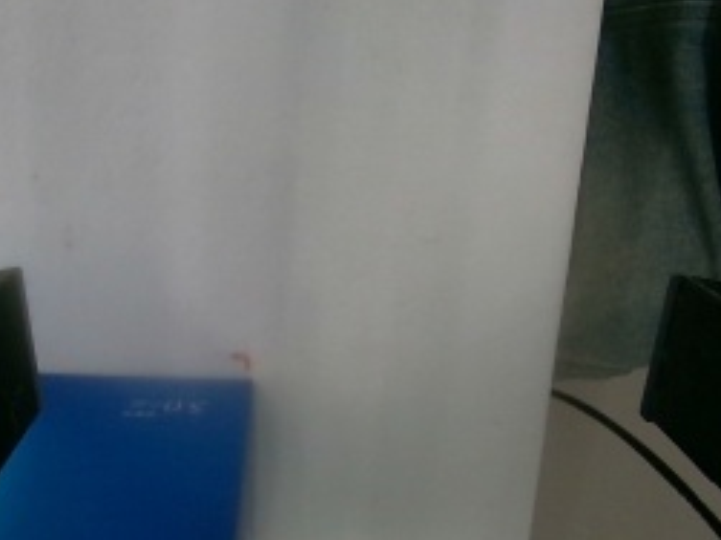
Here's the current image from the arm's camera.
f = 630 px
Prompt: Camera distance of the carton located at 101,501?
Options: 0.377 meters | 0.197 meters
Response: 0.197 meters

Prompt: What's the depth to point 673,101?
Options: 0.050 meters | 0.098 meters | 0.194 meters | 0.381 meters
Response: 0.381 meters

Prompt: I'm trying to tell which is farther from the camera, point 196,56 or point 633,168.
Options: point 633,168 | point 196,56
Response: point 633,168

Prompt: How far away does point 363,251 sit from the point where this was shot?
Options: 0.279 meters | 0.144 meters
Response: 0.279 meters

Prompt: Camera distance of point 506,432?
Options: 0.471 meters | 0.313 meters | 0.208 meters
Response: 0.313 meters

